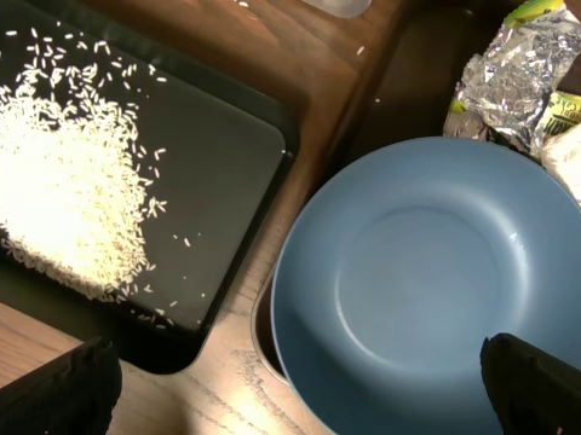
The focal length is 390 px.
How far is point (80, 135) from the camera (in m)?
0.27
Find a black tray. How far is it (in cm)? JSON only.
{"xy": [224, 128], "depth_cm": 27.1}
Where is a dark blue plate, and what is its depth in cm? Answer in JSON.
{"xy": [442, 253], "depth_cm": 27.7}
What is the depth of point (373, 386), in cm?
27.8
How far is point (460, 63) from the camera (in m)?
0.27
